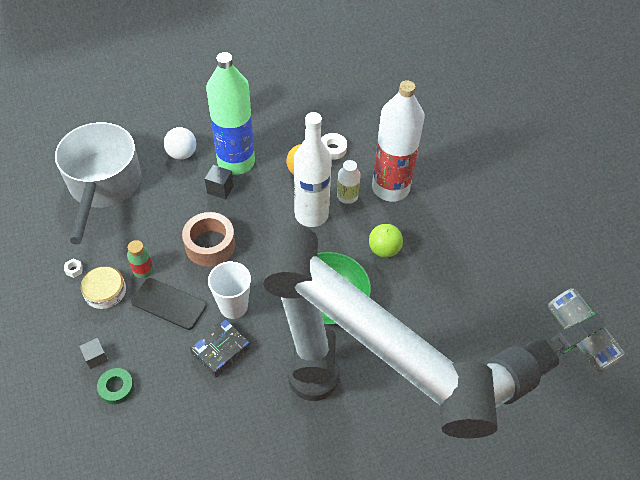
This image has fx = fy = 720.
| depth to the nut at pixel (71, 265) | 1.50 m. |
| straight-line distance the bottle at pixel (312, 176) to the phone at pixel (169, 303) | 0.39 m. |
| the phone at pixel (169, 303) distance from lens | 1.45 m. |
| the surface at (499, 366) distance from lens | 1.00 m. |
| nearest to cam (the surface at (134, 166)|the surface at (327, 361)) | The surface at (327, 361). |
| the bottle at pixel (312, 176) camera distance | 1.43 m. |
